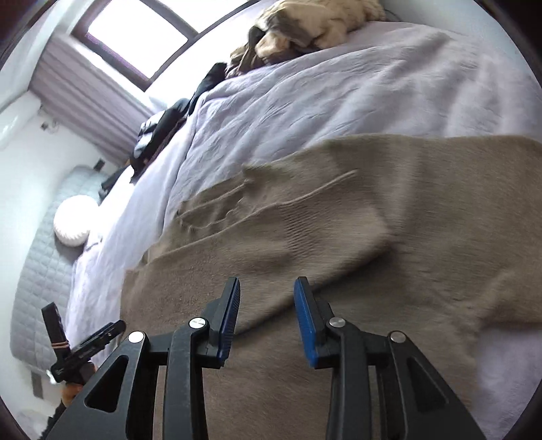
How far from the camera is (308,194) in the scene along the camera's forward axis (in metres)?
0.172

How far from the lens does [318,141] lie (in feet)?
0.644

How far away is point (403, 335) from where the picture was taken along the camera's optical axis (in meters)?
0.063

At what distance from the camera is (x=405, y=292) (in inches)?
3.85

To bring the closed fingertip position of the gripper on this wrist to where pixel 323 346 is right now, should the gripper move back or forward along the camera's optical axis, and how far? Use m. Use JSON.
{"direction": "back", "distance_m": 0.060}

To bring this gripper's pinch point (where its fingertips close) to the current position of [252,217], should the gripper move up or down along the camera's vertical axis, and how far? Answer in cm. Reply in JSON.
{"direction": "up", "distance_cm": 5.0}

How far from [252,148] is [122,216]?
0.490 m

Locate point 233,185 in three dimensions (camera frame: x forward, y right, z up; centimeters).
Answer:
(25.2, -4.0, 5.7)

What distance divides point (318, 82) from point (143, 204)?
0.475 metres

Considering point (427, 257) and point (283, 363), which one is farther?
point (283, 363)

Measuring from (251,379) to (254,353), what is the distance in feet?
0.070

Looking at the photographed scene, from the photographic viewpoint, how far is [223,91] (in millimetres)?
514

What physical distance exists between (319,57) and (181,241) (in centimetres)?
39.1

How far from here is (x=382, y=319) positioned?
0.326 ft

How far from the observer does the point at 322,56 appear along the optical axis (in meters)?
0.267

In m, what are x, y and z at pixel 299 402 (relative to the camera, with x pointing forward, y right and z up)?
(0.100, 0.022, -0.110)

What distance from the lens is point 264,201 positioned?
0.211m

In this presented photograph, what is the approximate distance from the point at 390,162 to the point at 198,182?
0.915 feet

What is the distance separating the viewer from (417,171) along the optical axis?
4.72 inches

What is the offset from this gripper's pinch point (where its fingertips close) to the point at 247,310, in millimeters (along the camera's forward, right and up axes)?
(34, -16, -29)

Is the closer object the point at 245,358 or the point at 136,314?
the point at 245,358

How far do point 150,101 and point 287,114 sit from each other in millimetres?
1853

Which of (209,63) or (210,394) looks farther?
(209,63)

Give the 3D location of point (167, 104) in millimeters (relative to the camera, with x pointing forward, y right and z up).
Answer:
(1455, -878, 1134)

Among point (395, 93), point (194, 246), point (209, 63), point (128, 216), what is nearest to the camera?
point (395, 93)

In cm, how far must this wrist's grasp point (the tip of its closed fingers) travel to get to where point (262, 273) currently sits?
4.6

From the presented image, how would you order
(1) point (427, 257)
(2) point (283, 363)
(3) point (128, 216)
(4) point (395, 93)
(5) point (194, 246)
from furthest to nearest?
(3) point (128, 216)
(5) point (194, 246)
(4) point (395, 93)
(2) point (283, 363)
(1) point (427, 257)
